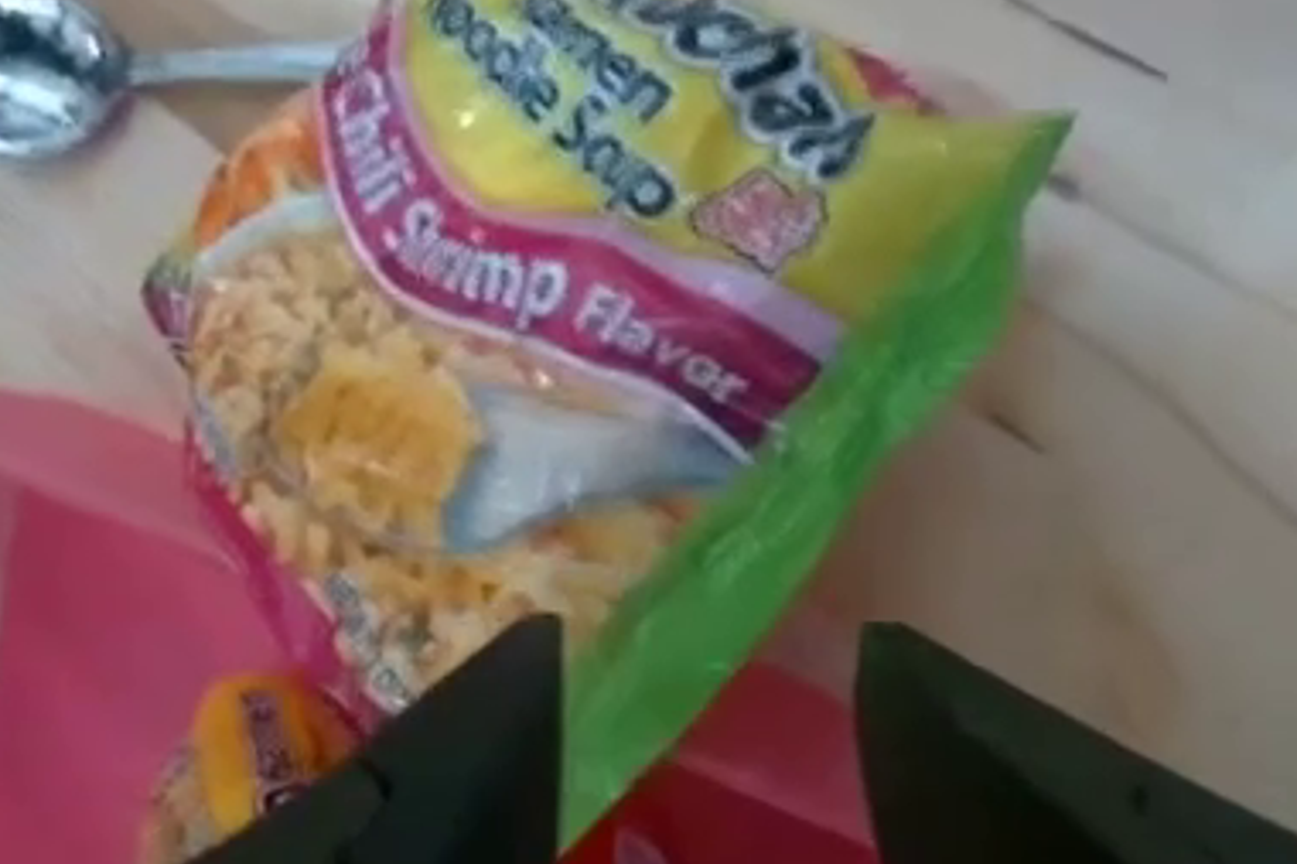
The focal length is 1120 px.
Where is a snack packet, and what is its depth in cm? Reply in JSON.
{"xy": [578, 295], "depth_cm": 13.7}
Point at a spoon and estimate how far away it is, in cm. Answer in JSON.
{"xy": [15, 73], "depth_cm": 25.1}
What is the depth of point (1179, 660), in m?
0.173
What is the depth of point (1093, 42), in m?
0.174
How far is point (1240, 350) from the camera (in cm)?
16.7
